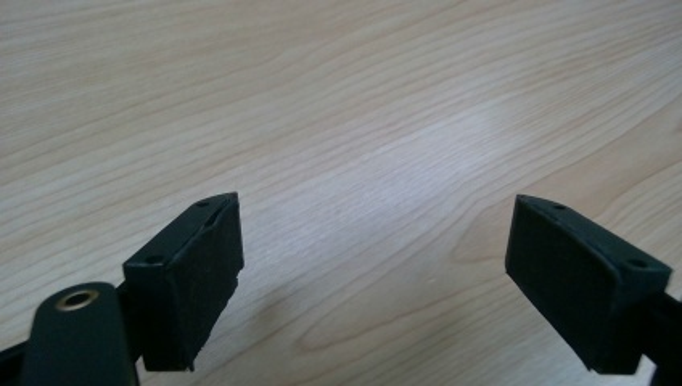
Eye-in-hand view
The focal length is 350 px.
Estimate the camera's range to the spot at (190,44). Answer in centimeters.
18.1 centimeters
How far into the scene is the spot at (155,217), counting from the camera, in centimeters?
13.0 centimeters
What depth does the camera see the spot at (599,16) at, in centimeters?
20.0 centimeters
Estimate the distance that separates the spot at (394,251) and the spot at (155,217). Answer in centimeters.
9.0 centimeters
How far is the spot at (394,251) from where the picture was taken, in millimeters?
125 millimeters
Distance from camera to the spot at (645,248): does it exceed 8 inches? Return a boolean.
False
